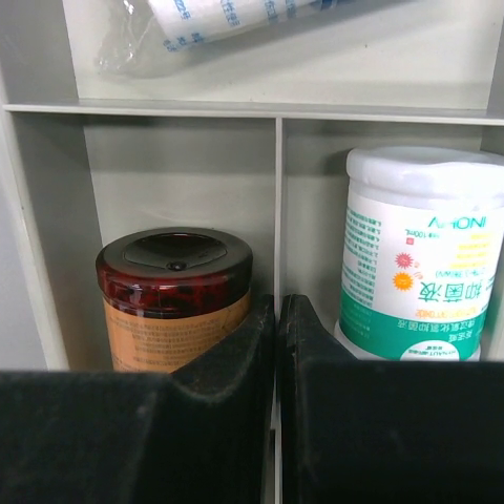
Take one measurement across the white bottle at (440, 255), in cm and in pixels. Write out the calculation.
True size ≈ 4.2 cm
Endpoints: (344, 248), (498, 260)
Size in pixels = sqrt((498 - 344)^2 + (260 - 248)^2) = 154 px
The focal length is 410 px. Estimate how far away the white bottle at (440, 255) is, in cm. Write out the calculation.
Depth = focal length * true size / size in pixels = 410 * 4.2 / 154 = 11.2 cm
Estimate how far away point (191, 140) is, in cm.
13.1
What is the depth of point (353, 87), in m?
0.128
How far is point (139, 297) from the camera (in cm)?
10.7
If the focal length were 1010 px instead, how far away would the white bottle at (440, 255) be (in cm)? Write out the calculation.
Depth = focal length * true size / size in pixels = 1010 * 4.2 / 154 = 27.5 cm
